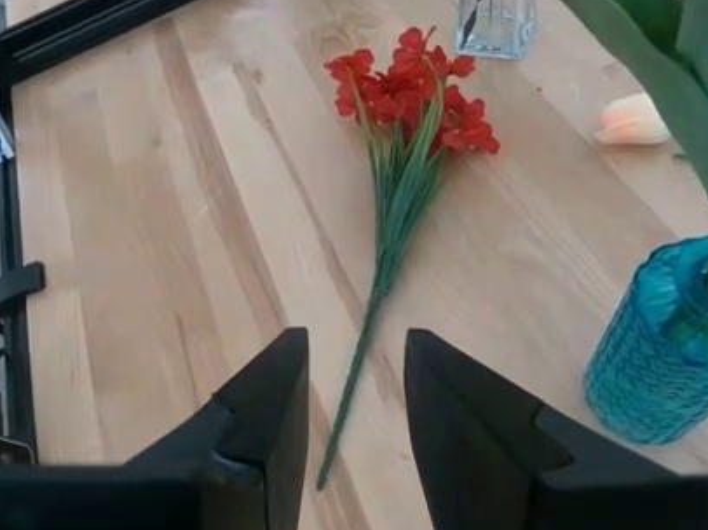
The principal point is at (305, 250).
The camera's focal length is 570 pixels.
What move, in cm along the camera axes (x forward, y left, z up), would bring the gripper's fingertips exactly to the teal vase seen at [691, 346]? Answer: 8.6, -12.3, -1.4
